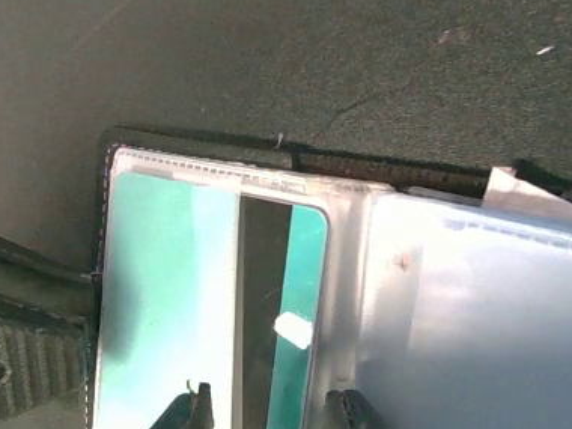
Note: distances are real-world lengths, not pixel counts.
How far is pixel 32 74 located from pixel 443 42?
0.119 meters

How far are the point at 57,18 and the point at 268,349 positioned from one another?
0.106m

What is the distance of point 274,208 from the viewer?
0.100 meters

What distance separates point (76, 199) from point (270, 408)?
3.13 inches

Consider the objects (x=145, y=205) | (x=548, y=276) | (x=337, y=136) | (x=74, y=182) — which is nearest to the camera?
(x=548, y=276)

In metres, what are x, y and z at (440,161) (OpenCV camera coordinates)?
(0.023, -0.008, 0.089)

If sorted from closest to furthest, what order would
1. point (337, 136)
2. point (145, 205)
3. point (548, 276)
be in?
point (548, 276), point (337, 136), point (145, 205)

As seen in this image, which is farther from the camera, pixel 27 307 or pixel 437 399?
pixel 27 307

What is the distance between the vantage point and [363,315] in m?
0.089

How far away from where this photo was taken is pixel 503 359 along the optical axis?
0.253 feet

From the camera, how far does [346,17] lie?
9.7 centimetres

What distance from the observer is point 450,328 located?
0.081 meters

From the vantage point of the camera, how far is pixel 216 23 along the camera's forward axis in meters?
0.116

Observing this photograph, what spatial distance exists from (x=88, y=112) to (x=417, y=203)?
0.094m

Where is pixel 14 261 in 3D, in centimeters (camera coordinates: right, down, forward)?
(-5.9, 1.0, 12.5)

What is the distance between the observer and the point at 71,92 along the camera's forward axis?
0.487 ft

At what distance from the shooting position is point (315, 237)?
3.71 inches

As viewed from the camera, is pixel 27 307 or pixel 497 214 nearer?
pixel 497 214

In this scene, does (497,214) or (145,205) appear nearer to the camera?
(497,214)

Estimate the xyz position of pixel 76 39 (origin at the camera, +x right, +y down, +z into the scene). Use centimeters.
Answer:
(-5.3, -4.4, 14.6)

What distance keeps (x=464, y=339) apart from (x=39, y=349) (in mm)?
80

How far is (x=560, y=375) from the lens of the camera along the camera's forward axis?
0.242 ft
